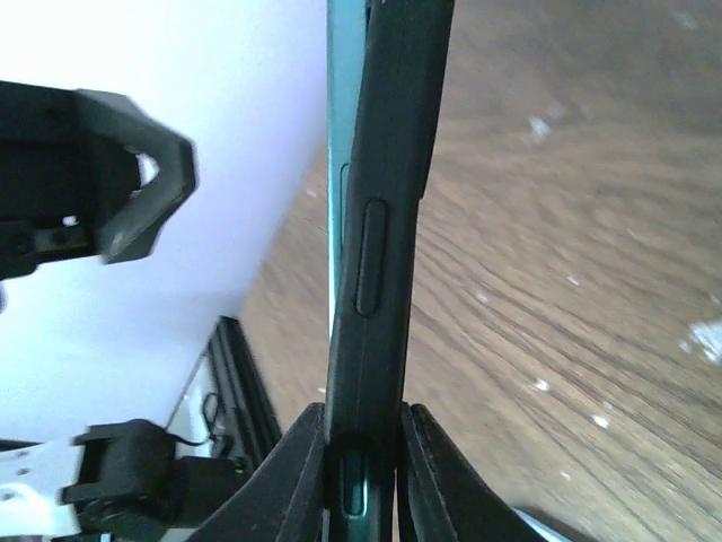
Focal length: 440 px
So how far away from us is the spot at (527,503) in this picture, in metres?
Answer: 0.213 metres
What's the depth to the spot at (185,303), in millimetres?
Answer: 672 millimetres
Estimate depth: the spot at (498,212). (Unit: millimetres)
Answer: 291 millimetres
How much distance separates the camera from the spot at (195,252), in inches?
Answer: 25.5 inches
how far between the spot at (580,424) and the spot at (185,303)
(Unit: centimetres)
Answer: 59.5 centimetres
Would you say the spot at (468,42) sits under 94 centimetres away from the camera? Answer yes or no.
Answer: yes
